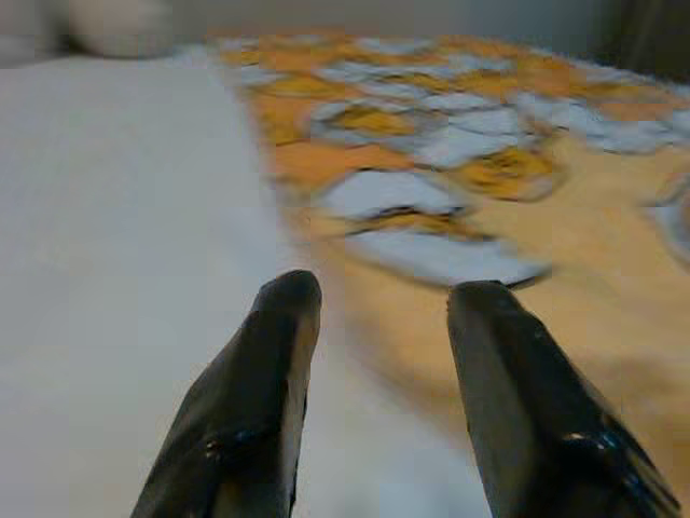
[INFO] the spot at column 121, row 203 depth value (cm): 38.2
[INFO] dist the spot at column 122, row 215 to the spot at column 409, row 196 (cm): 24.3
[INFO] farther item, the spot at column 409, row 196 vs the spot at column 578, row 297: spot at column 409, row 196
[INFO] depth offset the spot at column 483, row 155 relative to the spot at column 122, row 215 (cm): 10.5
